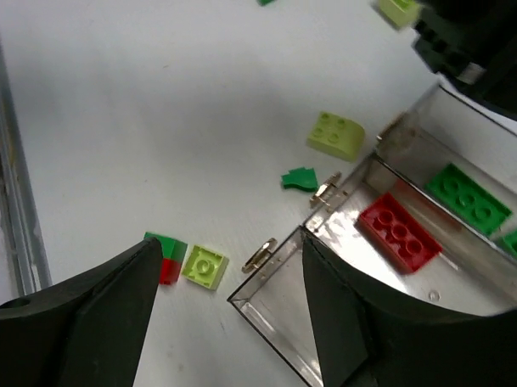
1. Where's the dark green lego at column 452, row 187 relative to the claw, left or right?
right
2. How much does the wrist need to advance for the fingertips to be even with the dark green lego at column 452, row 187? [inches] Just the number.
4.5
